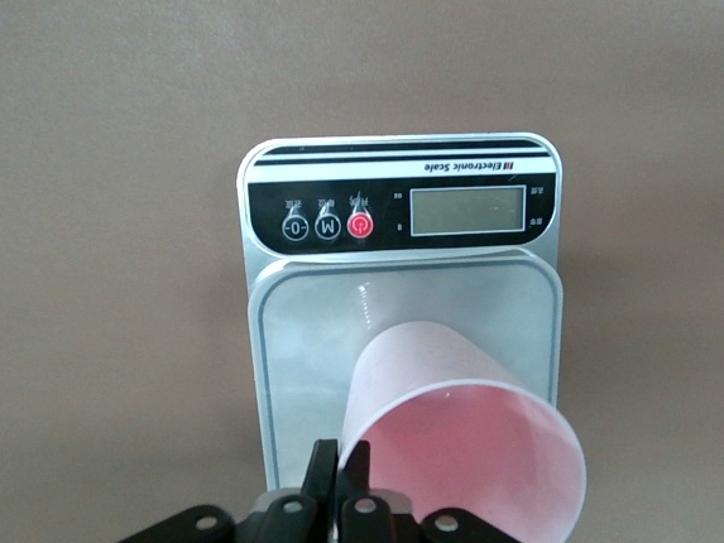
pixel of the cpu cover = Not in the image
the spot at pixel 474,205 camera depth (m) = 0.230
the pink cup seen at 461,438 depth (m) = 0.216
